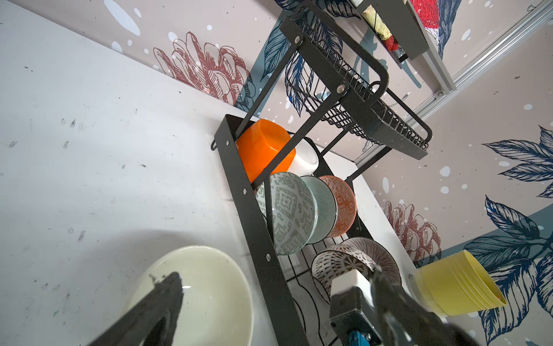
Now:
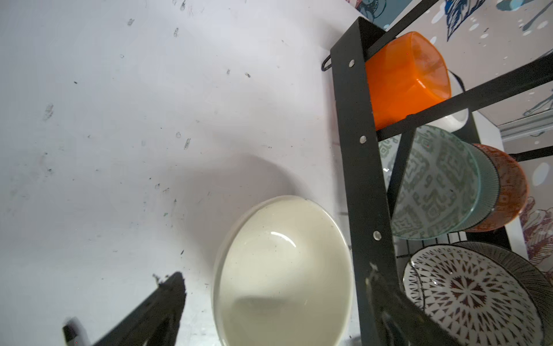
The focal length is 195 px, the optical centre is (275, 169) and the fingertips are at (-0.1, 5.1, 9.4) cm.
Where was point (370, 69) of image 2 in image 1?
[239, 145]
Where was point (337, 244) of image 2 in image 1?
[234, 274]
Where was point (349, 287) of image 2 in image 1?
[250, 309]
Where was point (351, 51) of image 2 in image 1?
[225, 135]
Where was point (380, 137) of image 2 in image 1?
[254, 187]
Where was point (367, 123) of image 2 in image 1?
[244, 180]
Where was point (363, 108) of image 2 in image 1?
[240, 170]
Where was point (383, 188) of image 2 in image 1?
[263, 222]
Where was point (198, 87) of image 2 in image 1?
[91, 185]
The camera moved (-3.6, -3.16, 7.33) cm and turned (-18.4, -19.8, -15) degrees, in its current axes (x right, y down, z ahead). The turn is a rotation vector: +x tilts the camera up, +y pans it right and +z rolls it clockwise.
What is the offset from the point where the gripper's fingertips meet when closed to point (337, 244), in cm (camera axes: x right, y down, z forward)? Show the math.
Match in image 1: (234, 274)
Lens distortion: small
Without the rotation = (234, 274) rotated by (18.4, 19.8, 15) degrees = (288, 198)
Shift in x = 288 - 337 = -49 px
Pixels from centre = 288 - 275 = 13 px
Depth = (focal length * move right - pixels from centre * move ahead) / shift = (195 * (-3.6) - 13 * 7.33) / (-49) = (-702 - 95.29) / (-49) = -797.29 / (-49) = 16.3 cm
Right of the camera ≈ 5.2 cm
Down from the camera ≈ 5.9 cm
Offset = (right, down, depth) - fingertips = (5.2, 5.9, 16.3) - (-0.1, 5.1, 9.4) = (5.3, 0.8, 6.9) cm
If I closed now, would that point be between the fingertips? no
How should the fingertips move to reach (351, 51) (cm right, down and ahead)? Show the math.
Match in image 1: (225, 135)
Lens distortion: small
Without the rotation = (225, 135) rotated by (18.4, 19.8, 15) degrees = (312, 61)
Shift in x = 312 - 351 = -39 px
Pixels from centre = 312 - 275 = 37 px
Depth = (focal length * move right - pixels from centre * move ahead) / shift = (195 * (-3.6) - 37 * 7.33) / (-39) = (-702 - 271.21) / (-39) = -973.21 / (-39) = 25.0 cm
Right of the camera ≈ 9.7 cm
Down from the camera ≈ -14.2 cm
Offset = (right, down, depth) - fingertips = (9.7, -14.2, 25.0) - (-0.1, 5.1, 9.4) = (9.8, -19.3, 15.6) cm
If I closed now, would that point be between the fingertips? no
